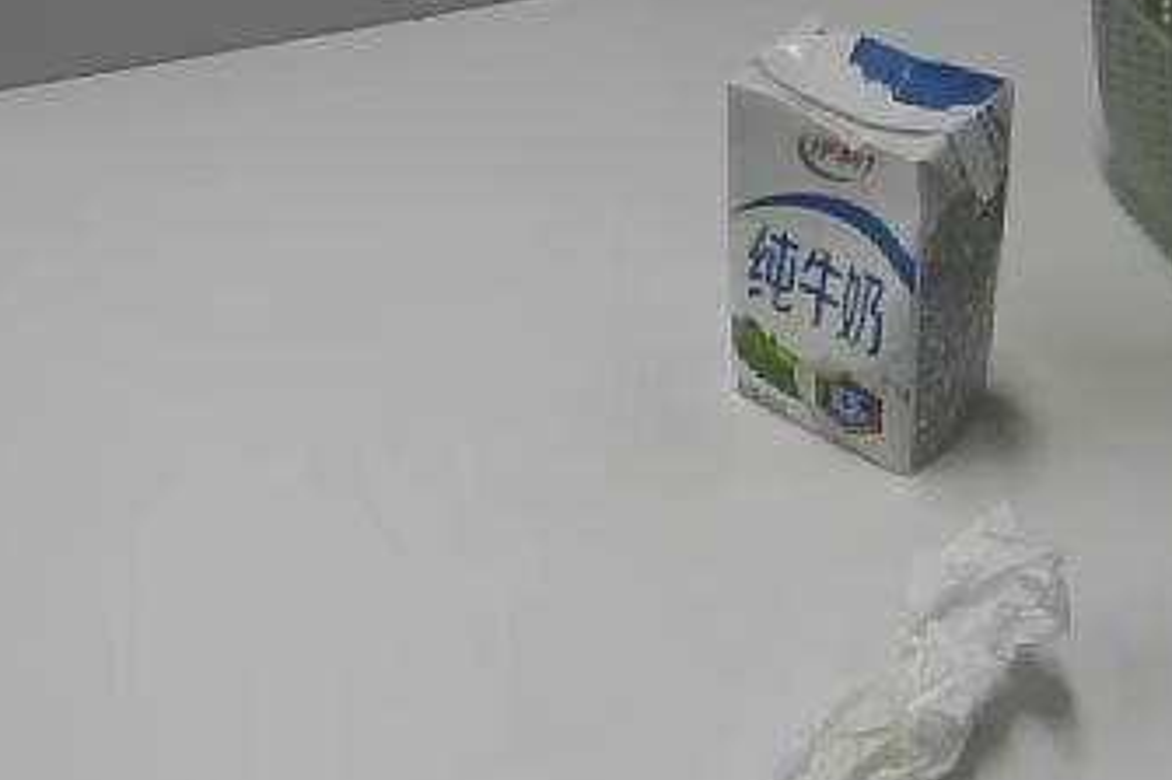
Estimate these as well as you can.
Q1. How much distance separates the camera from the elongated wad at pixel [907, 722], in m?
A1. 0.388 m

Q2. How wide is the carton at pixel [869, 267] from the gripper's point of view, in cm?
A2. 6.9 cm

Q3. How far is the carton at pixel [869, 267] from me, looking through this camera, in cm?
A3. 42.7 cm

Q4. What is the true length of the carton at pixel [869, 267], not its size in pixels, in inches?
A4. 4.3 in

